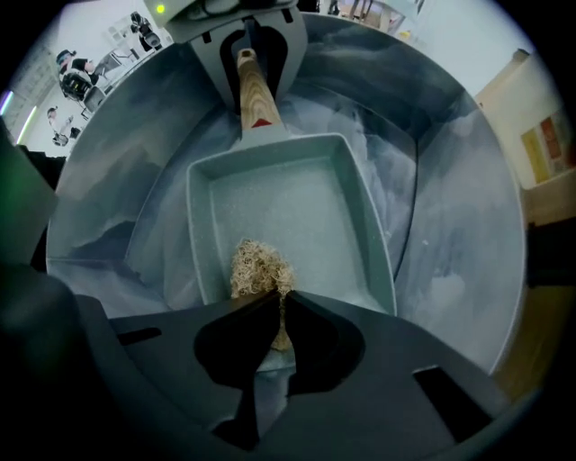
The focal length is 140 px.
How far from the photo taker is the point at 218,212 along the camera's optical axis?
13.8cm

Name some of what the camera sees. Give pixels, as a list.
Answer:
- brushed-steel sink (450,234)

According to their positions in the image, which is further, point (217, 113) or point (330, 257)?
point (217, 113)

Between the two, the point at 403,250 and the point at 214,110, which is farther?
the point at 214,110

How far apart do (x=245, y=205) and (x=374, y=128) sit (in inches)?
9.06

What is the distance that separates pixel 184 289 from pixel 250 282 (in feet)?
0.294

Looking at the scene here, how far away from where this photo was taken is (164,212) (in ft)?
0.451

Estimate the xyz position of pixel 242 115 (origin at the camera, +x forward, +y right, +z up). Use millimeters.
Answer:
(112, -44, 112)

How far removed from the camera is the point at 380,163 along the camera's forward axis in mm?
157

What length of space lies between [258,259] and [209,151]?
151 millimetres

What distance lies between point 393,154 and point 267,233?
0.218 meters

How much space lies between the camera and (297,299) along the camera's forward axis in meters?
0.087

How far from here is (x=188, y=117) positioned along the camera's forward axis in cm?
13.8

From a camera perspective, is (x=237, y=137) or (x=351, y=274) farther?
(x=237, y=137)

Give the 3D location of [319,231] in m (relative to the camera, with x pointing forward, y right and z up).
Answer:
(0.138, 0.035, -0.006)

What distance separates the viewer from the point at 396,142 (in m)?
0.164

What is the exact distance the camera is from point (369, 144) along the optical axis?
16.0cm

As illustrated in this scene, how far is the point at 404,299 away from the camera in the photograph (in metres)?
0.103
